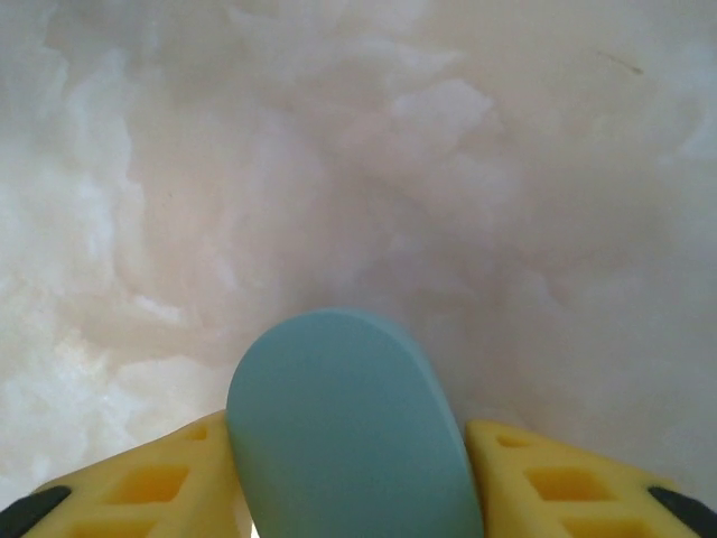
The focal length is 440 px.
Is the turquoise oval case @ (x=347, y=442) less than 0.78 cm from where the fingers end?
no
